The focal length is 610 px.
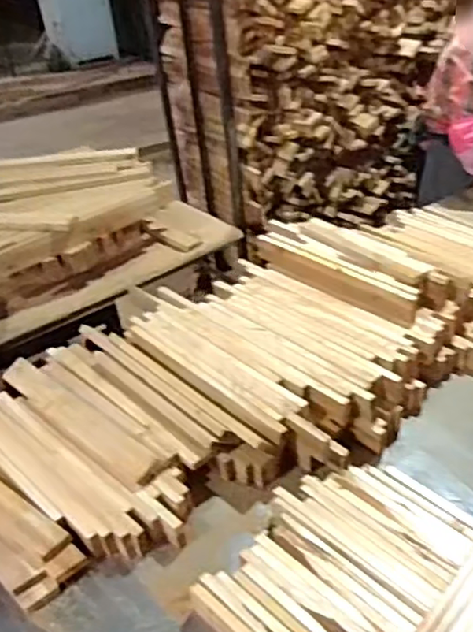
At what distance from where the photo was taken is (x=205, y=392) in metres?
1.212

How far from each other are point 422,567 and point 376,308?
65.3 cm

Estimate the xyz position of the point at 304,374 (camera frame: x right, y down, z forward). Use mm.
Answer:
(138, 121, 1219)

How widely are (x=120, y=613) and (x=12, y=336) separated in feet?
2.936

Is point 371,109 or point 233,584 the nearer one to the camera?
point 233,584

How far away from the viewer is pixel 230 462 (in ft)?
3.688

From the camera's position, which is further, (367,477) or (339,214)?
(339,214)

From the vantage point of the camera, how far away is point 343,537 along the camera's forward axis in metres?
0.942

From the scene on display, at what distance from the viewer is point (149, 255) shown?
1.875m

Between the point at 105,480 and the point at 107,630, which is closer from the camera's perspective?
the point at 107,630

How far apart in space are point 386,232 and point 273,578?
1211 mm

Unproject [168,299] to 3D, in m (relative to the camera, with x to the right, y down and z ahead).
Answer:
(-0.156, -0.032, 1.490)

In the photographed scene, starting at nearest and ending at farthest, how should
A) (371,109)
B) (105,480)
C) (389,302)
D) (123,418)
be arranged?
(105,480) → (123,418) → (389,302) → (371,109)

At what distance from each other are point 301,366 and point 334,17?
1.672m

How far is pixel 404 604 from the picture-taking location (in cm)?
82.6

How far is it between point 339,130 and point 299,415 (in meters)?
1.763

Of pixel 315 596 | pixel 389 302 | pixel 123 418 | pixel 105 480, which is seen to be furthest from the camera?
pixel 389 302

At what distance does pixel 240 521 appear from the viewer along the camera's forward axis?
3.494ft

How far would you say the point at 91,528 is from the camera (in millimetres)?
1014

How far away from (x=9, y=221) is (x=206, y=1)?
3.636ft

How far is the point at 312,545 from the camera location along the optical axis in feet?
3.064

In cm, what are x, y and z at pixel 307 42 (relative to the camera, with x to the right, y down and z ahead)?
(27.0, -97.4, 238.7)

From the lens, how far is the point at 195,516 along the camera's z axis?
1068 millimetres
